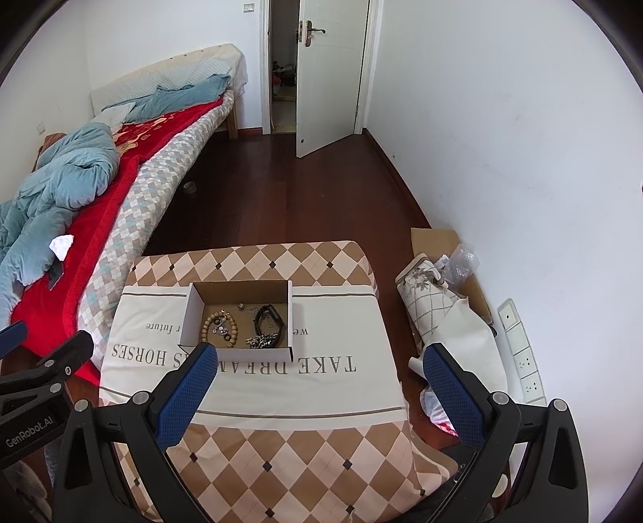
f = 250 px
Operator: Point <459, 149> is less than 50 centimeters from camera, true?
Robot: No
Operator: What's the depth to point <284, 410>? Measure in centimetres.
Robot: 34.5 centimeters
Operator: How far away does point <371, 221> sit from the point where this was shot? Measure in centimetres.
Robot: 131.8 centimeters
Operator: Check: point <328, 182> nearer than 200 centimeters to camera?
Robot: Yes
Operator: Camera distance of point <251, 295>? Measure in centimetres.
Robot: 44.0 centimeters
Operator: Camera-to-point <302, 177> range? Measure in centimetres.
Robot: 155.0 centimeters
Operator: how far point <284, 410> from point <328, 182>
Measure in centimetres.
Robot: 142.9 centimeters
